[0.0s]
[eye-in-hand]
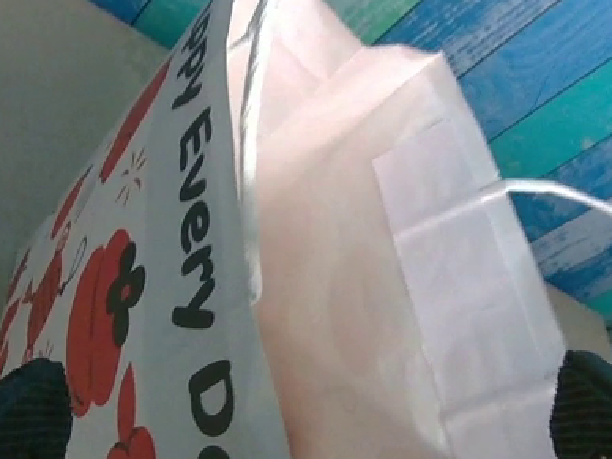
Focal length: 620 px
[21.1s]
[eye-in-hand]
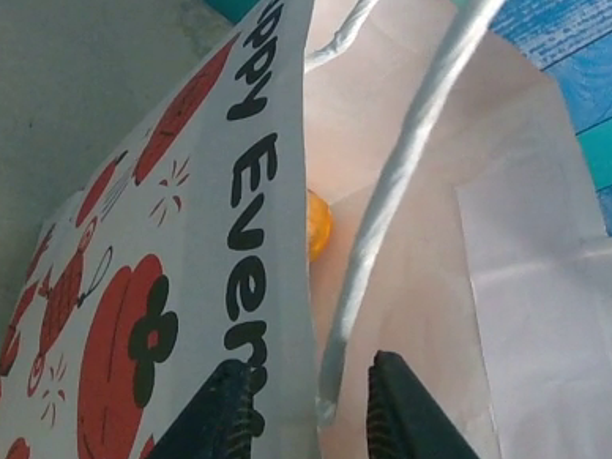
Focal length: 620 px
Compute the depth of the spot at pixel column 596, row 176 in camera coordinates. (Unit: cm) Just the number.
66.5
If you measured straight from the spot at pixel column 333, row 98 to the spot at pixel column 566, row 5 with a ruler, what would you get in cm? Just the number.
36.3
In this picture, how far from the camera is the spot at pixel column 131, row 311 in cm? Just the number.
16.8
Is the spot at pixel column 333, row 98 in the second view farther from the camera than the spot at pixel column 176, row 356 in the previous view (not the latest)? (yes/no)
Yes.
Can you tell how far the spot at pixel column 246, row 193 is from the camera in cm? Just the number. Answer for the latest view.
13.6
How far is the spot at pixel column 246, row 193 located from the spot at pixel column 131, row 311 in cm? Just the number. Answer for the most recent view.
5.5
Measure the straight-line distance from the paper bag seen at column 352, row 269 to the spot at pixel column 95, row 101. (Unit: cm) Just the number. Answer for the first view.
28.9
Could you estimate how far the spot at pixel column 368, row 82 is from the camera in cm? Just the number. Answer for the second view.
23.1
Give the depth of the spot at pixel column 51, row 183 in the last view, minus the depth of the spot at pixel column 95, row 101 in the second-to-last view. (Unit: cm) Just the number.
-11.0
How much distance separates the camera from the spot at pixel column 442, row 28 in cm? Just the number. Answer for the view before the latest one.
56.9
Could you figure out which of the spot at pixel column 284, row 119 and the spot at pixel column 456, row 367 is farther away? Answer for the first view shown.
spot at pixel column 284, row 119
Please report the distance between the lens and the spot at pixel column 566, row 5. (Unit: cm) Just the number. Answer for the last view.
50.1
